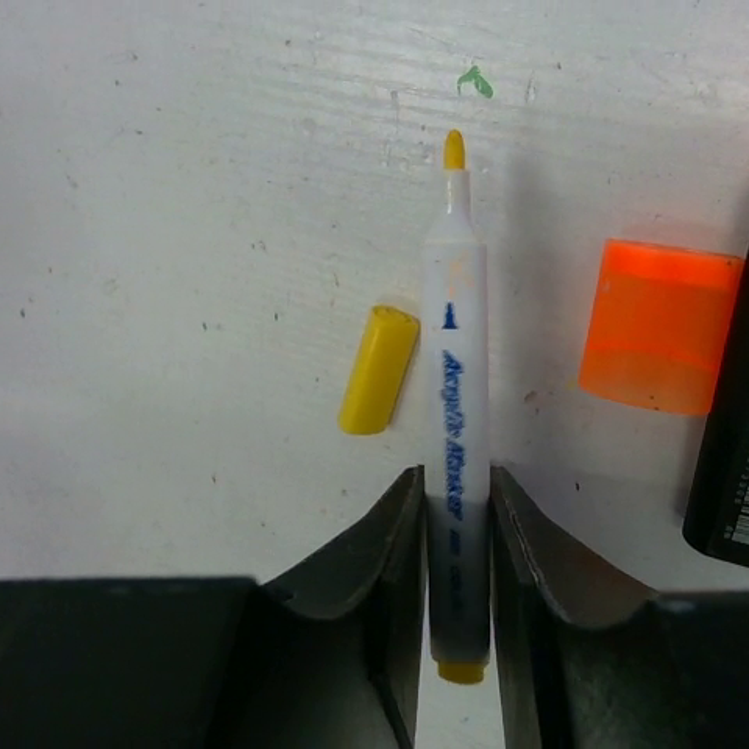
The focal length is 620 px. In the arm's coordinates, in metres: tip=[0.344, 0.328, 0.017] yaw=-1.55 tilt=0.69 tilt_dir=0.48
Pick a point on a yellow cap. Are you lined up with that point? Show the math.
Yellow cap: at (384, 347)
Spot straight below the gripper: (461, 452)
Error right in the image ~ -0.016 m
Error up in the image ~ 0.026 m
Image right, in the arm's axes = (cos(yaw), sin(yaw)) = (cos(-1.55), sin(-1.55)) = (0.021, -1.000)
Image up, in the arm's axes = (-sin(yaw), cos(yaw)) = (1.000, 0.021)
Move = error right * image right + error up * image up = -0.016 * (0.021, -1.000) + 0.026 * (1.000, 0.021) = (0.026, 0.017) m
New position = tip + move = (0.344, 0.328) + (0.026, 0.017) = (0.370, 0.345) m
Distance to move = sqrt(0.026**2 + 0.017**2) = 0.031 m
Lined up (within 0.02 m)? 0.031 >= 0.02, so no
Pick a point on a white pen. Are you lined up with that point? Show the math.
White pen: at (454, 256)
Spot straight below the gripper: (461, 452)
Error right in the image ~ 0.009 m
Error up in the image ~ 0.050 m
Image right, in the arm's axes = (cos(yaw), sin(yaw)) = (cos(-1.55), sin(-1.55)) = (0.021, -1.000)
Image up, in the arm's axes = (-sin(yaw), cos(yaw)) = (1.000, 0.021)
Move = error right * image right + error up * image up = 0.009 * (0.021, -1.000) + 0.050 * (1.000, 0.021) = (0.050, -0.008) m
New position = tip + move = (0.344, 0.328) + (0.050, -0.008) = (0.394, 0.320) m
Distance to move = sqrt(0.050**2 + (-0.008)**2) = 0.051 m
Lined up (within 0.02 m)? 0.051 >= 0.02, so no
